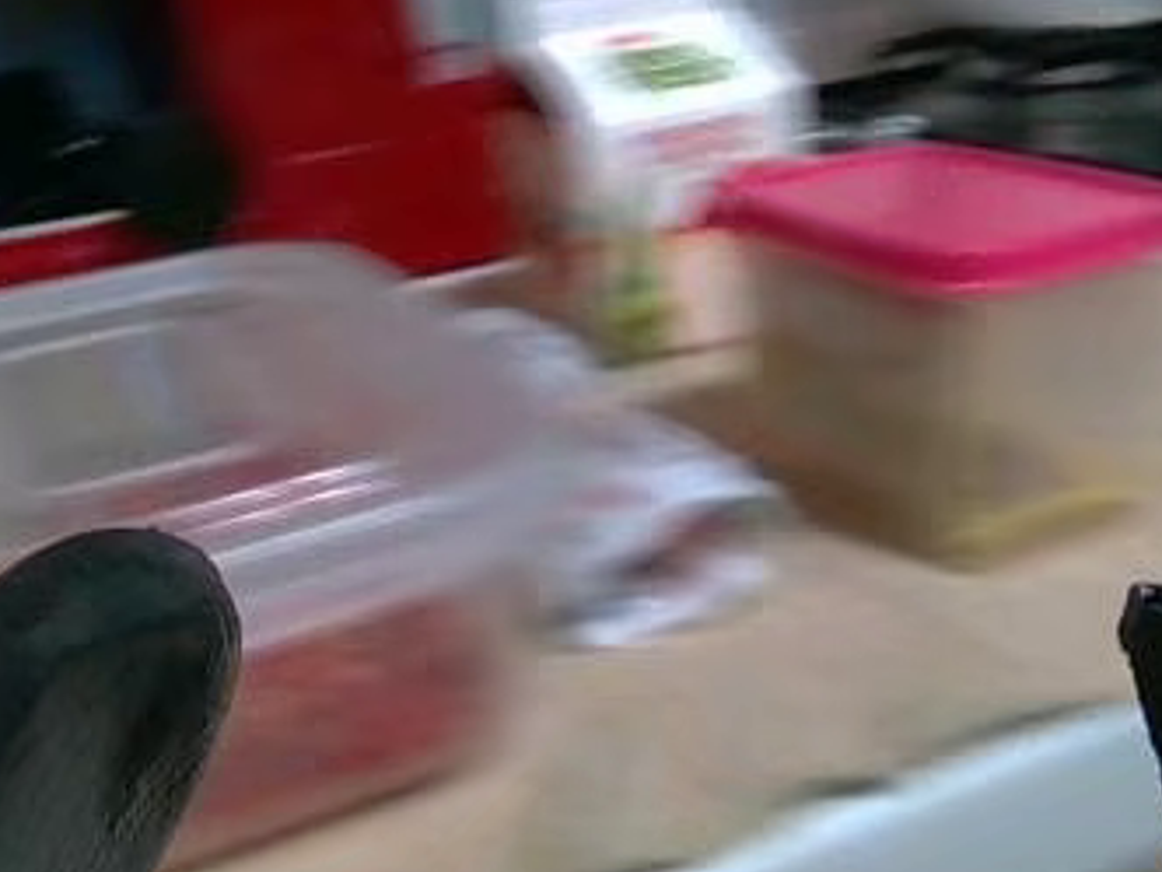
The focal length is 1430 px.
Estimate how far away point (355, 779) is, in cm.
22.9
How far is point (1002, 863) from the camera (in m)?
0.24
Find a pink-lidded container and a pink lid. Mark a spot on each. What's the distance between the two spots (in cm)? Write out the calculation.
Pink-lidded container: pixel (964, 302), depth ≈ 25.9 cm
Pink lid: pixel (1048, 215), depth ≈ 27.5 cm
Gap in the image plane ≈ 2.9 cm
Depth gap = 27.5 - 25.9 = 1.6 cm
Total distance = √(gap in the image plane² + depth gap²) = √(2.9² + 1.6²) = 3.3 cm
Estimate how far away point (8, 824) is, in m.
0.07
